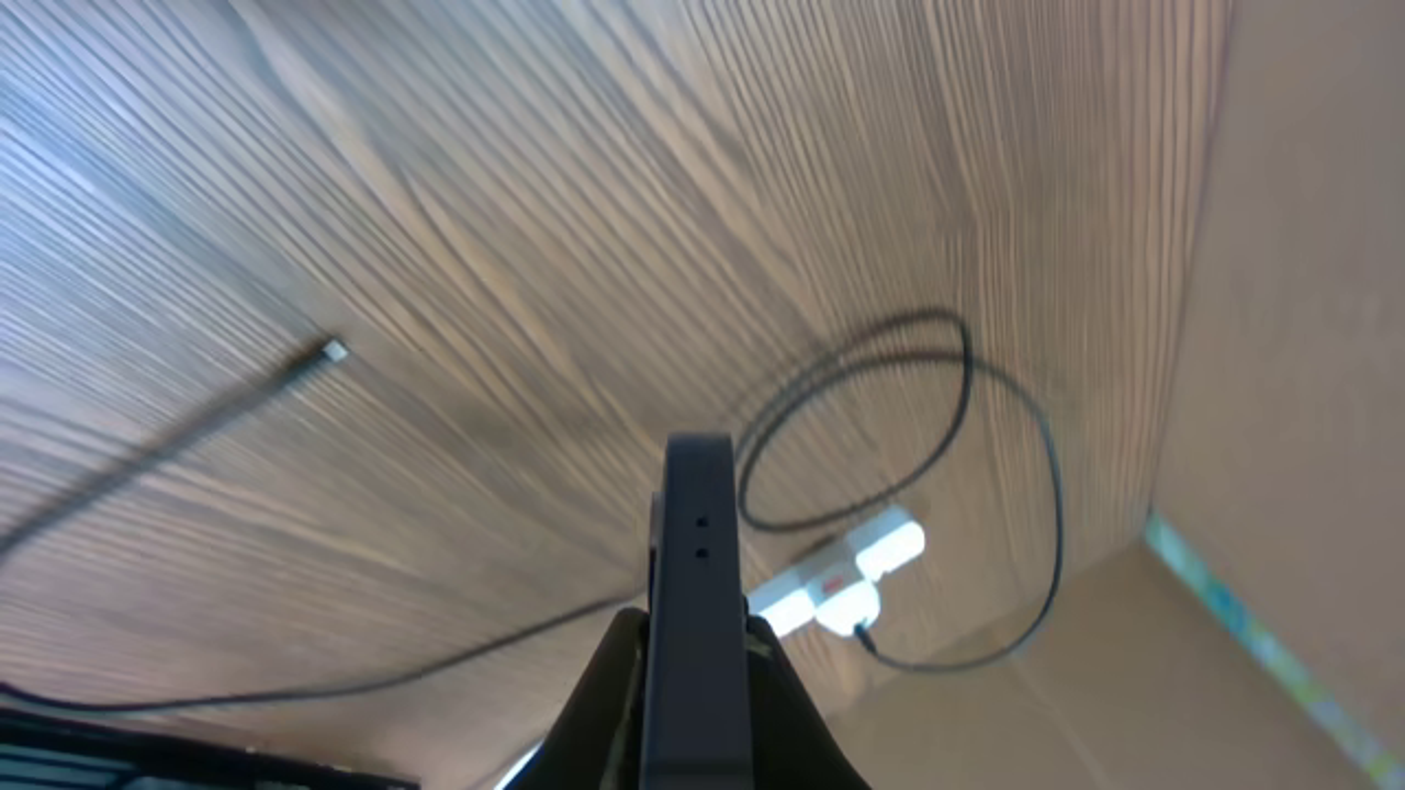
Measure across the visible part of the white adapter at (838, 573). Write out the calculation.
True size ~ 6.9 cm
Opposite edges: (822, 548), (870, 621)
Size in pixels = sqrt((870 - 822)**2 + (621 - 548)**2) = 87 px
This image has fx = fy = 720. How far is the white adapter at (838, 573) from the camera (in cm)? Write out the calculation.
Depth = focal length * true size / size in pixels = 720 * 6.9 / 87 = 57.1 cm
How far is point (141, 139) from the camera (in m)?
0.233
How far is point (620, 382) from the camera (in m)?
0.383
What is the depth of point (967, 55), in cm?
32.3
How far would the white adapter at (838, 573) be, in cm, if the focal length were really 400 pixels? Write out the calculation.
Depth = focal length * true size / size in pixels = 400 * 6.9 / 87 = 31.7 cm
